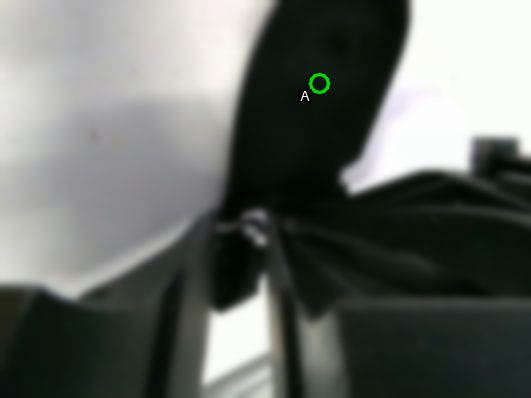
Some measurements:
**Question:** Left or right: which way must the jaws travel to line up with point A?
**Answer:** Right.

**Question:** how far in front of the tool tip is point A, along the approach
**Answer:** About 6.0 cm.

